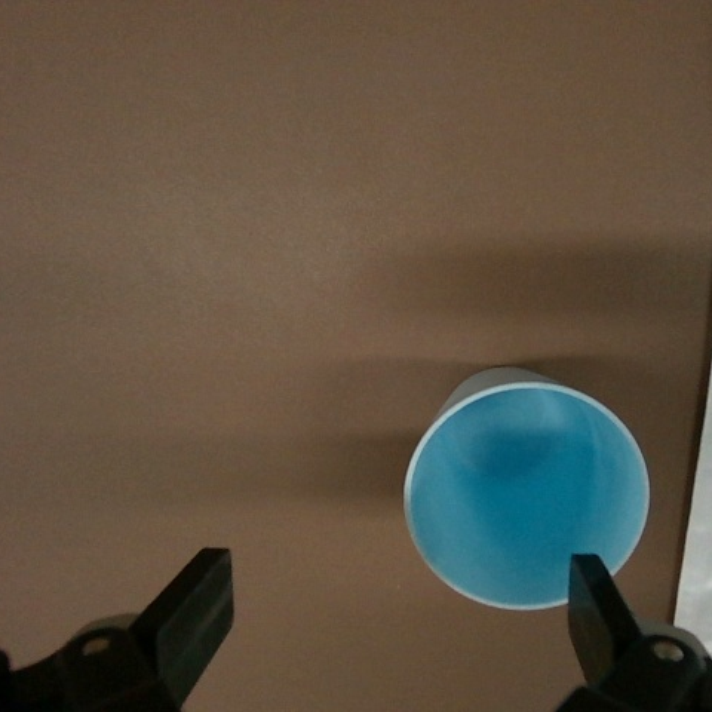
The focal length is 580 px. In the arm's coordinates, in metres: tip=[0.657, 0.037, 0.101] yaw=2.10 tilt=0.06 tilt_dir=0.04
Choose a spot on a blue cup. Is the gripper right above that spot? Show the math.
Blue cup: pixel (530, 494)
Spot straight below the gripper: (421, 466)
Offset right in the image ~ 0.048 m
Offset up in the image ~ -0.009 m
Image right, in the arm's axes = (cos(yaw), sin(yaw)) = (cos(2.10), sin(2.10)) = (-0.505, 0.863)
Image up, in the arm's axes = (-sin(yaw), cos(yaw)) = (-0.863, -0.505)
Move = offset right * image right + offset up * image up = 0.048 * (-0.505, 0.863) + (-0.009) * (-0.863, -0.505) = (-0.016, 0.046) m
Goal = tip + move = (0.657, 0.037) + (-0.016, 0.046) = (0.641, 0.083) m
Length of the move = sqrt((-0.016)**2 + 0.046**2) = 0.049 m
Lined up (within 0.02 m)? 0.049 >= 0.02, so no
